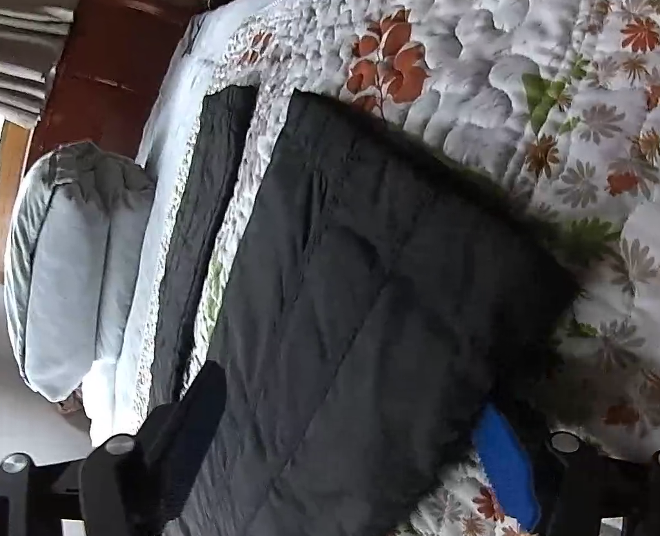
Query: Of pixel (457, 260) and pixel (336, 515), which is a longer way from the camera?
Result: pixel (336, 515)
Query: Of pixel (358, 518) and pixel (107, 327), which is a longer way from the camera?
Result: pixel (107, 327)
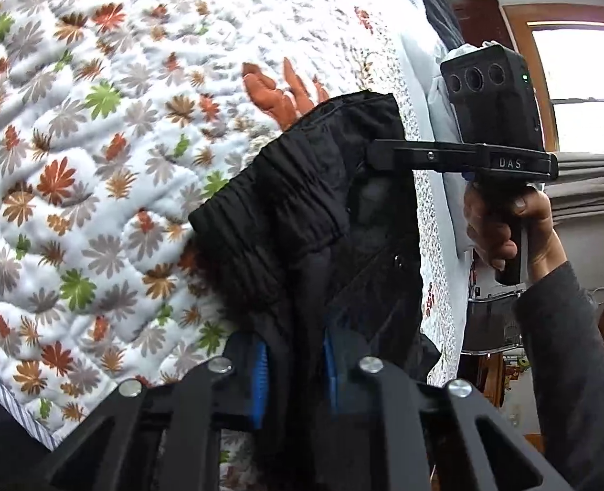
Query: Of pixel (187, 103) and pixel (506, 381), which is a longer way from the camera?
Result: pixel (506, 381)
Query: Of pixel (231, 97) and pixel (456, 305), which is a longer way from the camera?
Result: pixel (456, 305)
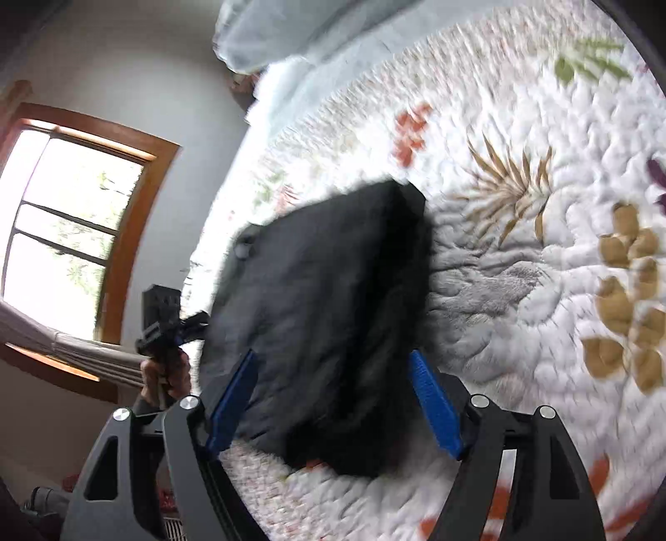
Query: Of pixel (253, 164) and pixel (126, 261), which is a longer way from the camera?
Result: pixel (126, 261)
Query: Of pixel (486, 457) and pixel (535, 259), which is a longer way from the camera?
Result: pixel (535, 259)
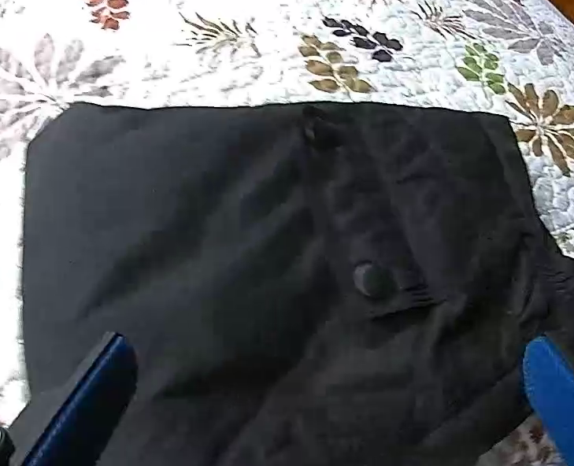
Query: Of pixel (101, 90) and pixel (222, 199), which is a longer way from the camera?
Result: pixel (101, 90)
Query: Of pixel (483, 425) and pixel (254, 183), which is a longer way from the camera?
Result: pixel (254, 183)
